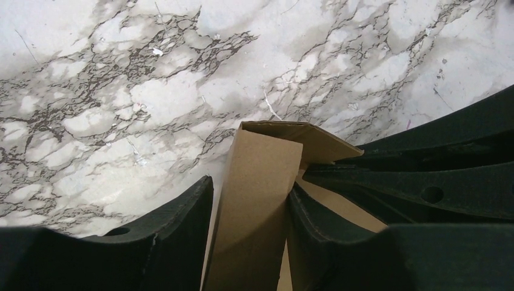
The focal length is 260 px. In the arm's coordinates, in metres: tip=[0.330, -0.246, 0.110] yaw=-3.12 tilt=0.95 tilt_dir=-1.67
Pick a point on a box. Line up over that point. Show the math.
Box: at (275, 148)
Going straight down, the gripper lands at: (246, 181)
Offset right in the image ≈ 0.008 m
Offset up in the image ≈ 0.017 m
Image right, in the arm's axes = (cos(yaw), sin(yaw)) = (cos(-3.12), sin(-3.12)) = (-1.000, -0.022)
Image up, in the arm's axes = (-sin(yaw), cos(yaw)) = (0.022, -1.000)
Move = offset right · image right + offset up · image up = 0.008 · (-1.000, -0.022) + 0.017 · (0.022, -1.000) = (-0.008, -0.017) m
Goal = tip + move = (0.330, -0.246) + (-0.008, -0.017) = (0.322, -0.263) m
Length of the move = √((-0.008)² + (-0.017)²) = 0.019 m
Lined up to begin with (within 0.02 m)? 0.019 < 0.02, so yes
